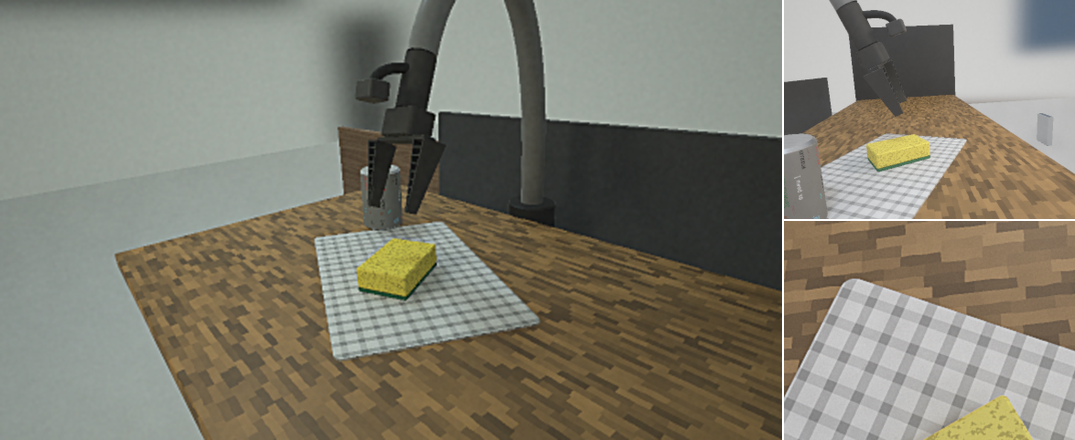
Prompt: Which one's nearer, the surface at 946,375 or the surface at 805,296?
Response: the surface at 946,375

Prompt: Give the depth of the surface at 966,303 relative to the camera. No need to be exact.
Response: about 28 centimeters

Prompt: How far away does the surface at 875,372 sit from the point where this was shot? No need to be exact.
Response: about 27 centimeters

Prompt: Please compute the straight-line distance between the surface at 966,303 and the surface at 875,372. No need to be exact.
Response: about 8 centimeters

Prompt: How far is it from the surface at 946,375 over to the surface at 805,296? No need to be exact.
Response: about 12 centimeters

